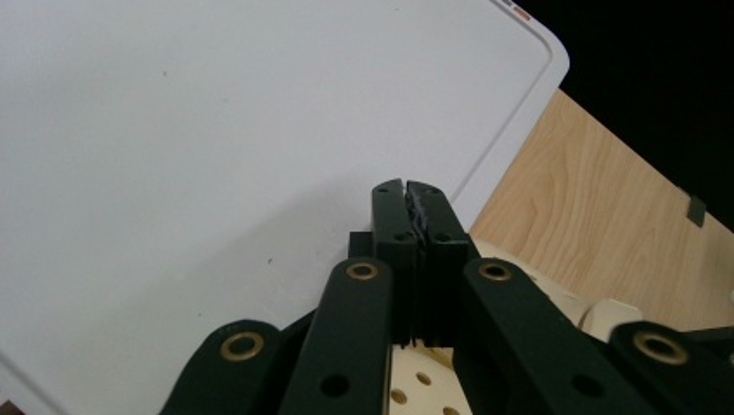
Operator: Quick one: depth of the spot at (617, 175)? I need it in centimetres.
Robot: 44.7 cm
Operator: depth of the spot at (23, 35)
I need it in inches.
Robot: 5.6 in
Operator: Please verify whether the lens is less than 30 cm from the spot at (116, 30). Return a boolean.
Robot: True
